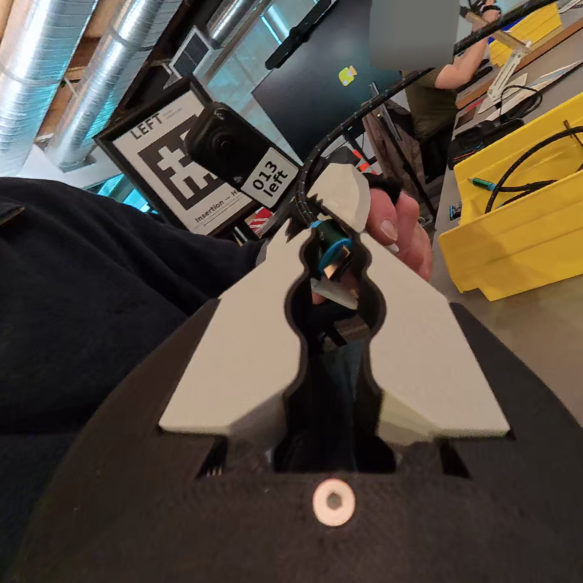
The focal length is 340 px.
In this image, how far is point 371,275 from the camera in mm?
102

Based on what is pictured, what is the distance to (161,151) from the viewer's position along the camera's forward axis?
0.76m

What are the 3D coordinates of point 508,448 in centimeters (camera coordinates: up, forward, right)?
(-2.8, 5.8, 3.9)

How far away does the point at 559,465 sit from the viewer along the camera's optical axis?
0.181 ft

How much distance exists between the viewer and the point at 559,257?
0.927 ft

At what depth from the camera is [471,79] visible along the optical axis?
167.2cm

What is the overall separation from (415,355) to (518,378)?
22 millimetres

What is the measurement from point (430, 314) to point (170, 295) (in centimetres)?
37.1

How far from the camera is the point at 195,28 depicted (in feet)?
13.29

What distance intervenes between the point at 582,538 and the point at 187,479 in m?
0.06

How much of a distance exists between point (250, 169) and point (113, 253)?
0.674ft

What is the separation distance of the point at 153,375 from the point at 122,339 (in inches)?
9.97

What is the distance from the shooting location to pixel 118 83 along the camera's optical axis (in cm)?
379.3

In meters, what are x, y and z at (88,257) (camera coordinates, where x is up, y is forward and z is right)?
(0.035, 0.350, -0.187)

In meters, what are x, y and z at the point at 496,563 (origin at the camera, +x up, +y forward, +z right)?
(-0.035, 0.044, 0.027)

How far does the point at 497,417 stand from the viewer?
0.06 m

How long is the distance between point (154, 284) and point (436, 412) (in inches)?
15.35

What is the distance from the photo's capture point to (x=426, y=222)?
2.47 meters
